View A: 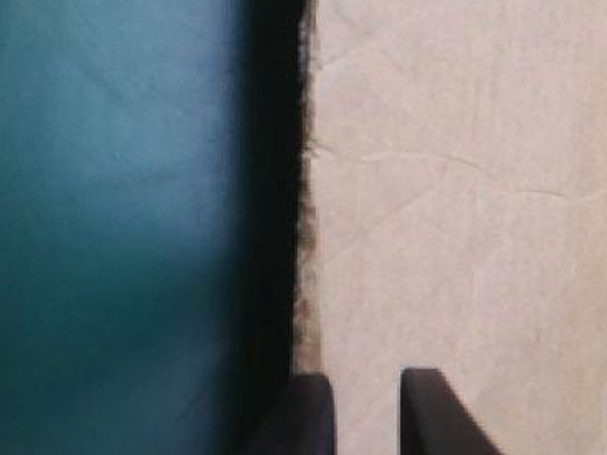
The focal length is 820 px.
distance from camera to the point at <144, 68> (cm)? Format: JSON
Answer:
{"estimate_cm": 16.4}
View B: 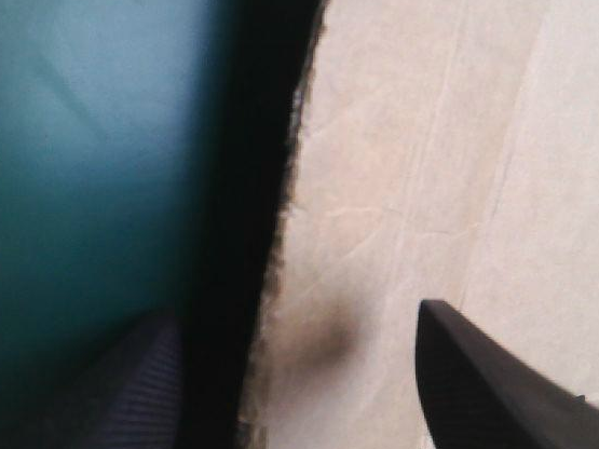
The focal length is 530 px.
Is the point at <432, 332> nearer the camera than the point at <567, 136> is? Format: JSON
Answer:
{"estimate": true}
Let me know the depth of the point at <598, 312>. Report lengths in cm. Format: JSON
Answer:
{"estimate_cm": 26.3}
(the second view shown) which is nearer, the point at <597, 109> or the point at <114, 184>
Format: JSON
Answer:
{"estimate": "point at <114, 184>"}
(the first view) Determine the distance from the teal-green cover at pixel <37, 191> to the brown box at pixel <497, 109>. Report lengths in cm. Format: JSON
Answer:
{"estimate_cm": 9.9}
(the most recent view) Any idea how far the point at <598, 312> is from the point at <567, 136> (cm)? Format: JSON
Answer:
{"estimate_cm": 10.5}
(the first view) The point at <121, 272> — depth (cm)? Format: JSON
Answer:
{"estimate_cm": 16.8}
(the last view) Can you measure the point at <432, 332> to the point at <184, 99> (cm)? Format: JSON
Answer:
{"estimate_cm": 7.1}
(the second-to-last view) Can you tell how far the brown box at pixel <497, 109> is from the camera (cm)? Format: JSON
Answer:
{"estimate_cm": 18.2}
